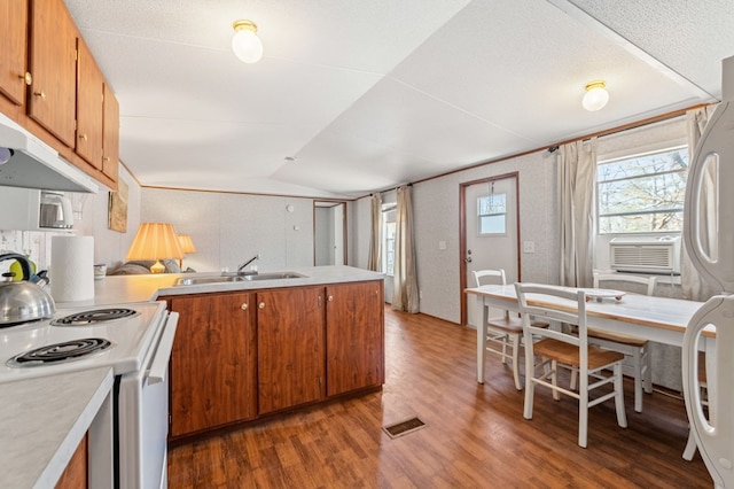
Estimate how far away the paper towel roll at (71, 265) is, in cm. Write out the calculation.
Edge pixels: (71, 235), (71, 302)
Real size ~ 30.0 cm
Apparent size = 302 - 235 = 67 px
Focal length ~ 310 px
Depth = focal length * real size / apparent size = 310 * 30.0 / 67 = 138.8 cm
